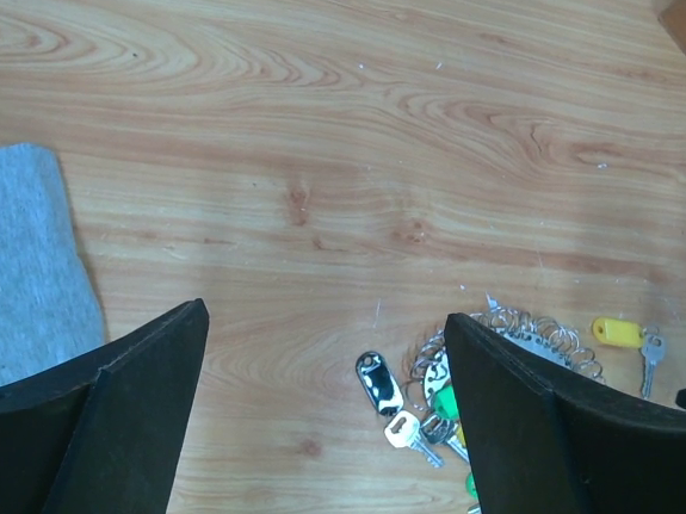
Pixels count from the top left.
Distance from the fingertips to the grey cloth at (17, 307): 20.9 centimeters.
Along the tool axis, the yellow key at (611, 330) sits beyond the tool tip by 12.2 centimeters.
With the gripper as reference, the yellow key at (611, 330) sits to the right.
